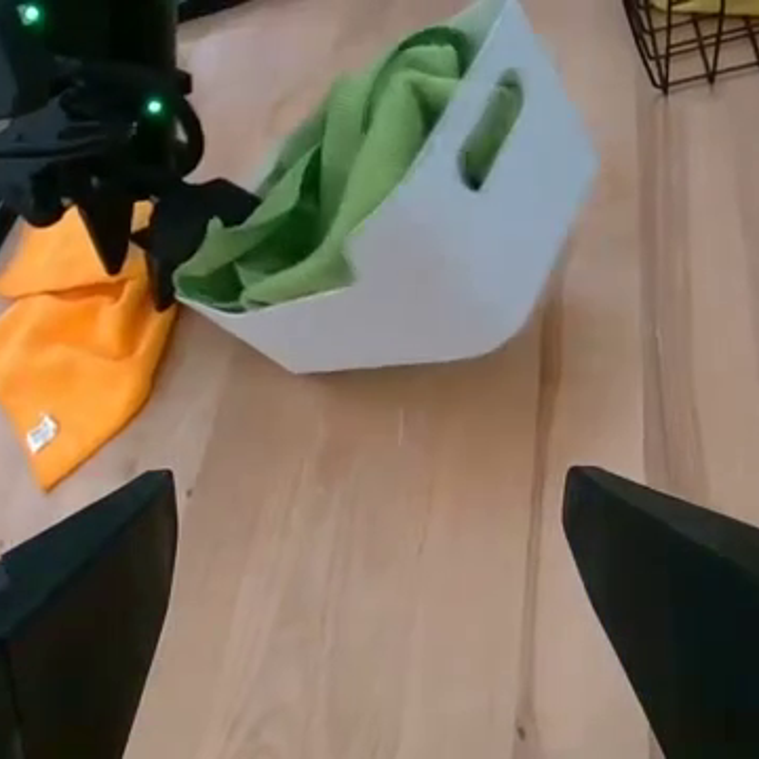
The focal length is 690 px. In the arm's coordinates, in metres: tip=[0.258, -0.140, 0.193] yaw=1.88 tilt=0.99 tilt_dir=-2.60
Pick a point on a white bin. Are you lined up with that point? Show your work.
White bin: at (454, 251)
Spot straight below the gripper: (509, 715)
Error right in the picture ≈ 0.017 m (measured parallel to the ground, though from here the point appears left of the landing spot)
Error up in the picture ≈ 0.145 m
Picture right, in the arm's axes = (cos(yaw), sin(yaw)) = (cos(1.88), sin(1.88)) = (-0.304, 0.953)
Picture up, in the arm's axes = (-sin(yaw), cos(yaw)) = (-0.953, -0.304)
Move = error right × picture right + error up × picture up = 0.017 × (-0.304, 0.953) + 0.145 × (-0.953, -0.304) = (-0.143, -0.028) m
New position = tip + move = (0.258, -0.140) + (-0.143, -0.028) = (0.115, -0.168) m
Length of the move = √((-0.143)² + (-0.028)²) = 0.146 m
Lined up (within 0.02 m)? 0.146 ≥ 0.02, so no
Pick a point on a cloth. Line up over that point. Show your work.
Cloth: at (266, 262)
Spot straight below the gripper: (509, 715)
Error right in the picture ≈ -0.073 m
Error up in the picture ≈ 0.195 m
Picture right, in the arm's axes = (cos(yaw), sin(yaw)) = (cos(1.88), sin(1.88)) = (-0.304, 0.953)
Picture up, in the arm's axes = (-sin(yaw), cos(yaw)) = (-0.953, -0.304)
Move = error right × picture right + error up × picture up = -0.073 × (-0.304, 0.953) + 0.195 × (-0.953, -0.304) = (-0.164, -0.129) m
New position = tip + move = (0.258, -0.140) + (-0.164, -0.129) = (0.094, -0.269) m
Length of the move = √((-0.164)² + (-0.129)²) = 0.209 m
Already lined up (within 0.02 m)? 0.209 ≥ 0.02, so no
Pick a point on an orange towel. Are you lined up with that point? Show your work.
Orange towel: at (70, 348)
Spot straight below the gripper: (509, 715)
Error right in the picture ≈ -0.261 m
Error up in the picture ≈ 0.254 m
Picture right, in the arm's axes = (cos(yaw), sin(yaw)) = (cos(1.88), sin(1.88)) = (-0.304, 0.953)
Picture up, in the arm's axes = (-sin(yaw), cos(yaw)) = (-0.953, -0.304)
Move = error right × picture right + error up × picture up = -0.261 × (-0.304, 0.953) + 0.254 × (-0.953, -0.304) = (-0.163, -0.326) m
New position = tip + move = (0.258, -0.140) + (-0.163, -0.326) = (0.095, -0.466) m
Length of the move = √((-0.163)² + (-0.326)²) = 0.364 m
Lined up (within 0.02 m)? 0.364 ≥ 0.02, so no
